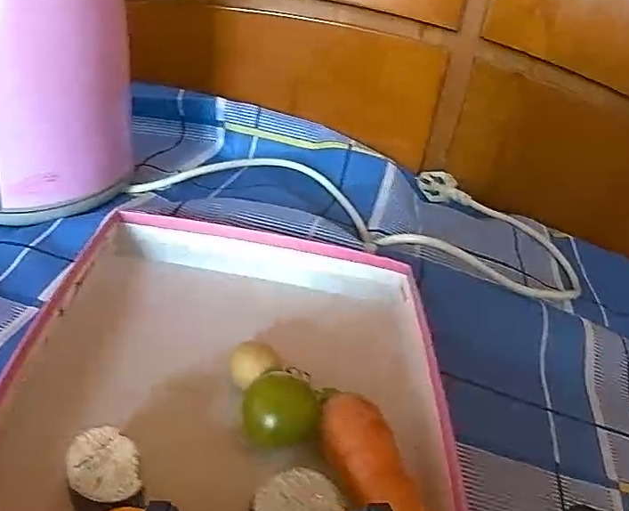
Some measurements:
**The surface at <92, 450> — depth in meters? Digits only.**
0.178

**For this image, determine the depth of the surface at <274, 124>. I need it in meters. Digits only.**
0.519

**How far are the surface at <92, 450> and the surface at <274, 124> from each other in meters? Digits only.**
0.396

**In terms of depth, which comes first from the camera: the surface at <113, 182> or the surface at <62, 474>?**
surface at <62, 474>

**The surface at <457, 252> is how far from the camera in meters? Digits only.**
0.372

